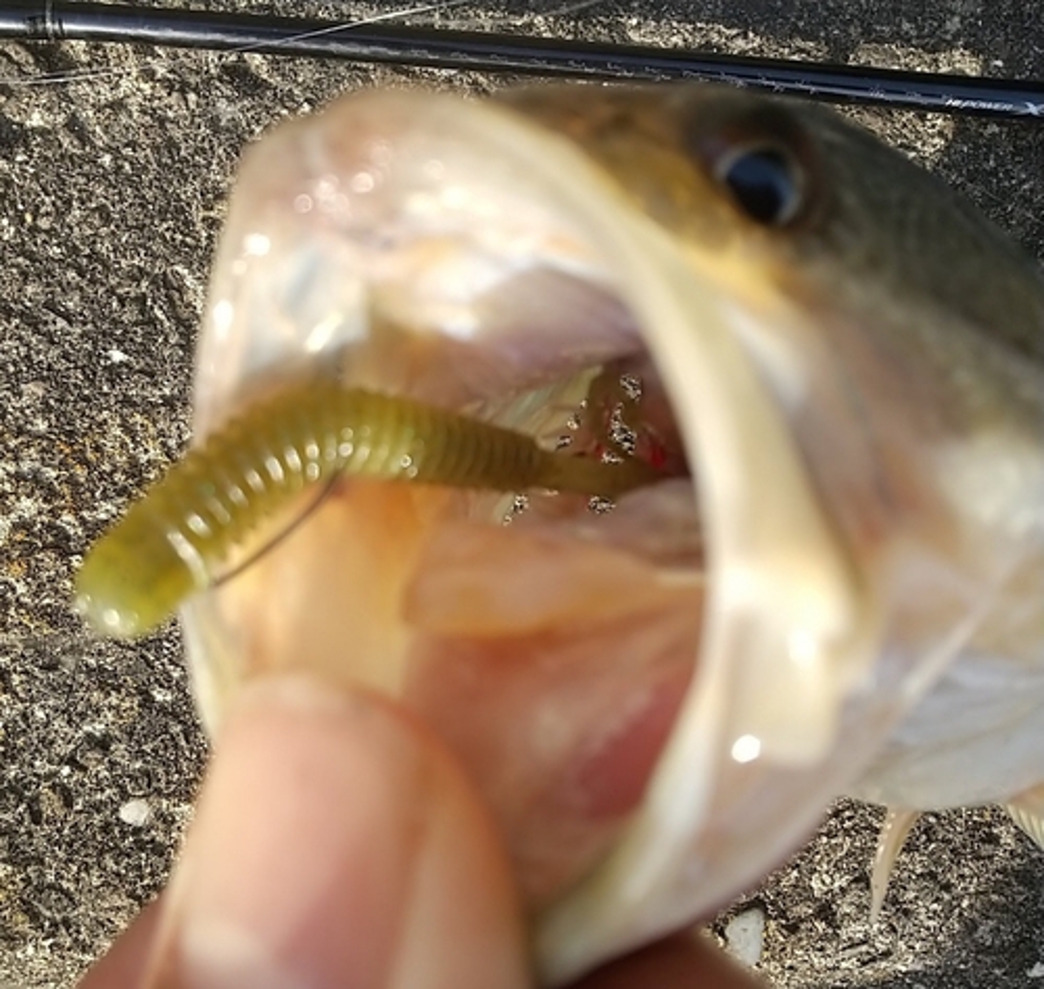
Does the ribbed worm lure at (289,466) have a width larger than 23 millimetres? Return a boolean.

False

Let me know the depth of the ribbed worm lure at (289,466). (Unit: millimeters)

~206 millimetres.

